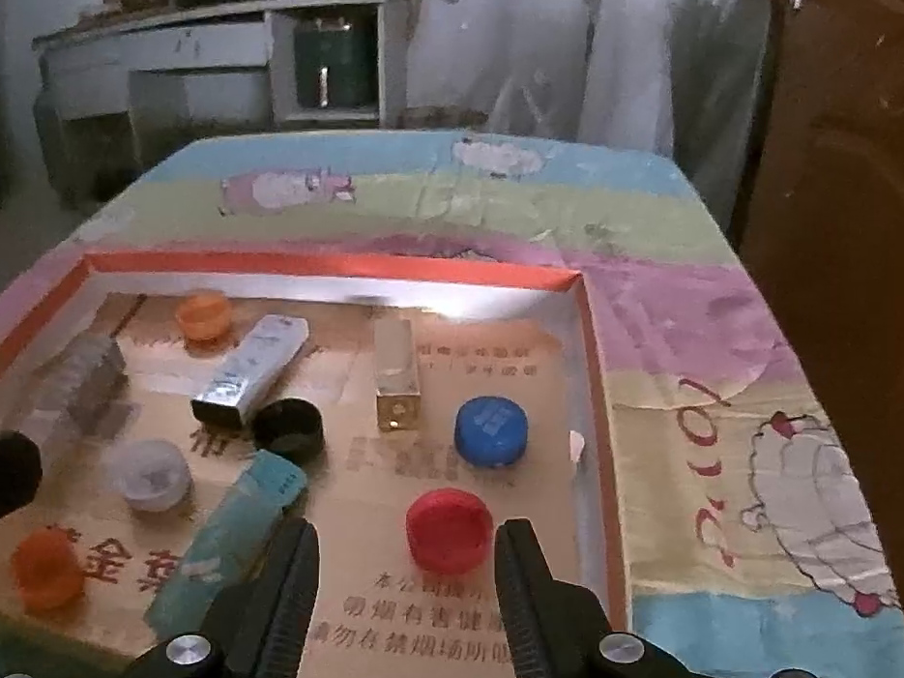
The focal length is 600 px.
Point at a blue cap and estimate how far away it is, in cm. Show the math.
Location: (488, 427)
Edge pixels: (454, 431), (528, 431)
Size in pixels = 528 - 454 = 74 px
Actual size ≈ 2.9 cm
Distance = focal length * actual size / size in pixels = 600 * 2.9 / 74 = 23.5 cm
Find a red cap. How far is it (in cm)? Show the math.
Location: (446, 522)
Edge pixels: (449, 487), (449, 574)
Size in pixels = 574 - 487 = 87 px
Actual size ≈ 3.1 cm
Distance = focal length * actual size / size in pixels = 600 * 3.1 / 87 = 21.4 cm
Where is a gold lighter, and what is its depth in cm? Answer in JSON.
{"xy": [397, 383], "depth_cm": 24.7}
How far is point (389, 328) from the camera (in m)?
0.282
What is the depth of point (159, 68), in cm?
152.6
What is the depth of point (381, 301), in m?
0.324
